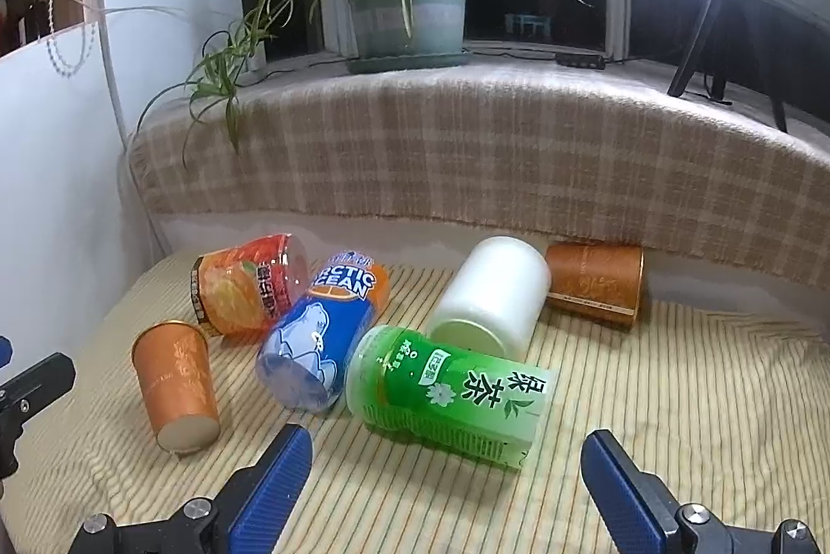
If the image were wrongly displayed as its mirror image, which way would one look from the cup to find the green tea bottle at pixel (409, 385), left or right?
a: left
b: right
a
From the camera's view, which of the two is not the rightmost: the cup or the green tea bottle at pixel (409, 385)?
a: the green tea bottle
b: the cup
b
